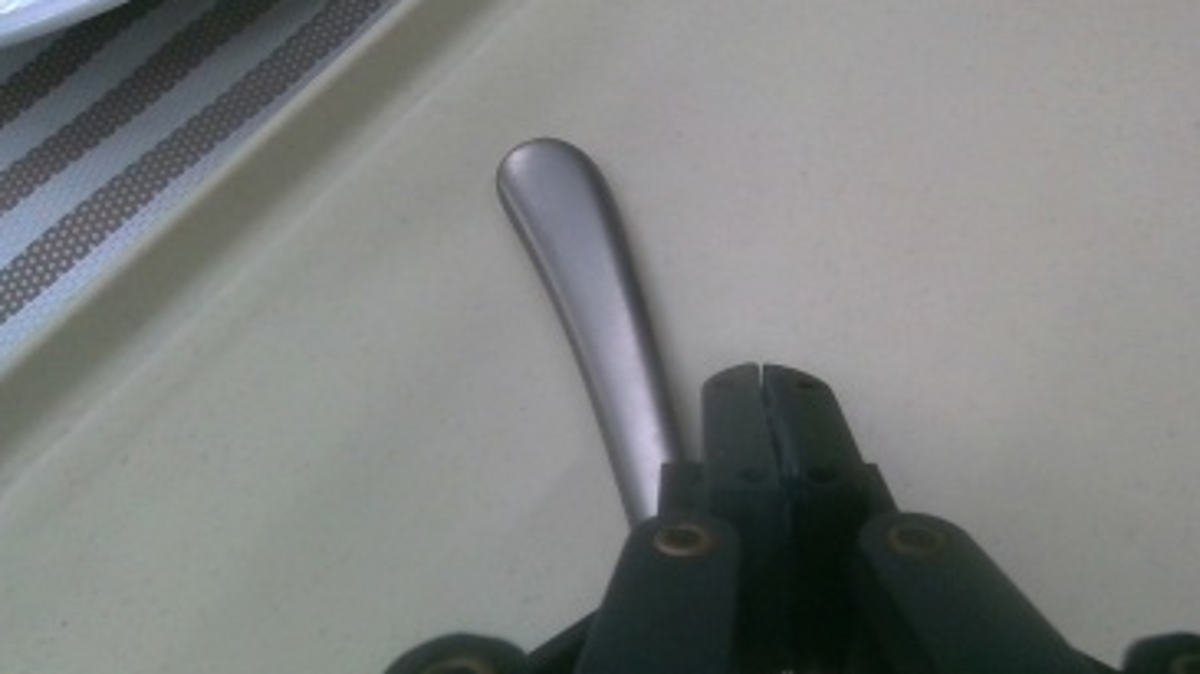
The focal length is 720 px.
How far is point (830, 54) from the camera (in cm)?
13.9
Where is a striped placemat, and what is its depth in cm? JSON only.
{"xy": [136, 93], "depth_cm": 15.3}
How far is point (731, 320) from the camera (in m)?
0.123
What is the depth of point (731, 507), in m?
0.077
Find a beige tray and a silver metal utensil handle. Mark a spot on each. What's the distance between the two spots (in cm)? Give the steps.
Beige tray: at (1001, 202), depth ≈ 12.7 cm
Silver metal utensil handle: at (557, 202), depth ≈ 13.0 cm
Difference in the image plane ≈ 8.0 cm
Depth difference = 13.0 − 12.7 = 0.3 cm
Straight-line distance = √(difference in the image plane² + depth difference²) = √(8.0² + 0.3²) = 8.0 cm
